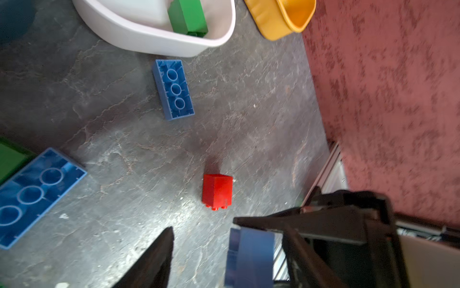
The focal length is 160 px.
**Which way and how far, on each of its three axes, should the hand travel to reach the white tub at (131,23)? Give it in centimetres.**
7.5 left / 10.9 up / 9.4 forward

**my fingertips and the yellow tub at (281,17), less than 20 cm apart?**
no

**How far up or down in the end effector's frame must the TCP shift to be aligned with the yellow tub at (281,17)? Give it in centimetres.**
14.3 up

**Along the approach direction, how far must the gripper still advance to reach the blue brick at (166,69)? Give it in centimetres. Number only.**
15.1

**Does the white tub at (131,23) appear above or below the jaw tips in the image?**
above

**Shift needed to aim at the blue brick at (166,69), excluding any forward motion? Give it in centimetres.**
7.2 left / 7.4 up

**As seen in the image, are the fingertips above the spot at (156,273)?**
yes

